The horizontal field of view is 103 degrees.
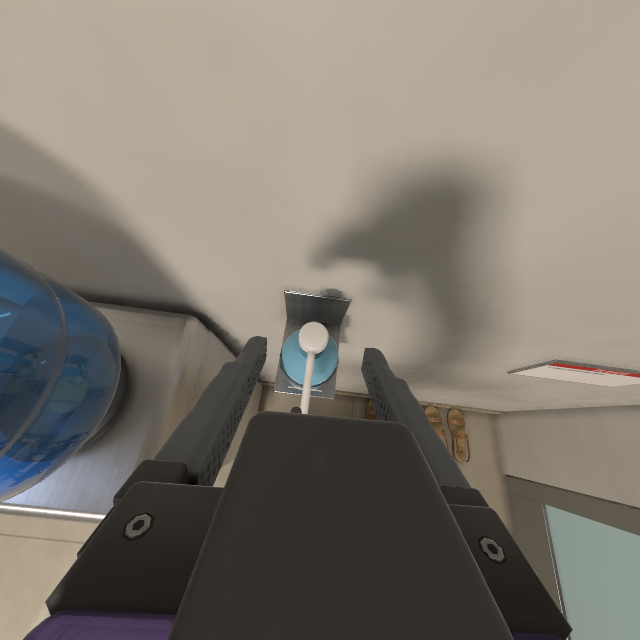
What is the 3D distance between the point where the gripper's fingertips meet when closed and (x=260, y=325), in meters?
0.376

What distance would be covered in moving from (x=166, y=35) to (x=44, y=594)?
71.90 inches

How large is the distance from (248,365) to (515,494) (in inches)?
66.52

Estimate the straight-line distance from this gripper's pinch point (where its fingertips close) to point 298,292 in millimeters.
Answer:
210

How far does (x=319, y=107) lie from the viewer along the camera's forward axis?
0.497 feet

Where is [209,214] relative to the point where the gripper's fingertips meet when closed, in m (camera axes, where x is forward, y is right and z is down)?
(0.077, -0.104, -0.125)

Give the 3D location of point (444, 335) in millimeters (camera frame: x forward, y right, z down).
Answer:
(460, 228, 28)

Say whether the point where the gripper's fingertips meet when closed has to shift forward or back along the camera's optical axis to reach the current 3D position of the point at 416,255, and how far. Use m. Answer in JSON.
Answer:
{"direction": "forward", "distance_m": 0.098}

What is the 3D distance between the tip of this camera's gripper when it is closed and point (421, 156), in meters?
0.152

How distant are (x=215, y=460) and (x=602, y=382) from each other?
88.7 cm

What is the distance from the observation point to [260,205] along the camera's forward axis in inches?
8.93

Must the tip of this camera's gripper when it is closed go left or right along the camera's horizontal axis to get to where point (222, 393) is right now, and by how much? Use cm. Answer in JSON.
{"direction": "left", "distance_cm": 3.6}

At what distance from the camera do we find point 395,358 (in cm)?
63.7

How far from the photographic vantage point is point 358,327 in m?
0.472

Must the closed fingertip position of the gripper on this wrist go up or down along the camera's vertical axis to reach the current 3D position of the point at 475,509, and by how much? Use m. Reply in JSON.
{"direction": "down", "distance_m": 0.020}

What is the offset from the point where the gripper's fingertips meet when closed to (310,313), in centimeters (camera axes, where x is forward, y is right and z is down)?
(25.7, -1.3, -3.3)

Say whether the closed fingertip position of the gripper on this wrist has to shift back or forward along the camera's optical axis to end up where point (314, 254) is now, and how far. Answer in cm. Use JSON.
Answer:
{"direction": "forward", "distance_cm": 11.6}

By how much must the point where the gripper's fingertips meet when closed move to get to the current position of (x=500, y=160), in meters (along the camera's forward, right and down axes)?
(0.001, 0.124, -0.129)

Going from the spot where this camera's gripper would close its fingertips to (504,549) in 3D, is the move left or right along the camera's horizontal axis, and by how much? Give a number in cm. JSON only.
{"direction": "right", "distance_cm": 3.9}

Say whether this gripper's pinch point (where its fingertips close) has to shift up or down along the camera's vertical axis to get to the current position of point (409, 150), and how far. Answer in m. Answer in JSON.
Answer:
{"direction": "up", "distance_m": 0.136}
